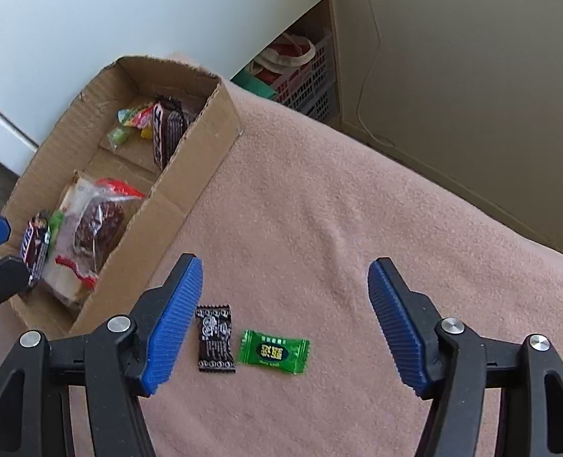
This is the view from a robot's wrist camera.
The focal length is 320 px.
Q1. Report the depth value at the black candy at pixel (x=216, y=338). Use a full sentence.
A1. Measured from the camera, the black candy at pixel (x=216, y=338) is 21.7 cm away.

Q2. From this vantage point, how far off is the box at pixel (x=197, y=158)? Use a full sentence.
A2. The camera is separated from the box at pixel (x=197, y=158) by 23.7 cm.

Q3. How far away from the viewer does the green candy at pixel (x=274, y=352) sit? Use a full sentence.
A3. The green candy at pixel (x=274, y=352) lies at roughly 21.0 cm from the camera.

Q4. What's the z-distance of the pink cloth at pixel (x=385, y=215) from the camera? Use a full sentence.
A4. From where the picture was taken, the pink cloth at pixel (x=385, y=215) is about 23.1 cm away.

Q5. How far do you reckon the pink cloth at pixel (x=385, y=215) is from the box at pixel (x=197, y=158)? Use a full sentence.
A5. The box at pixel (x=197, y=158) lies at a distance from the pink cloth at pixel (x=385, y=215) of about 14.9 cm.

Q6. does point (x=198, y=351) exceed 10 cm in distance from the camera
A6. Yes.

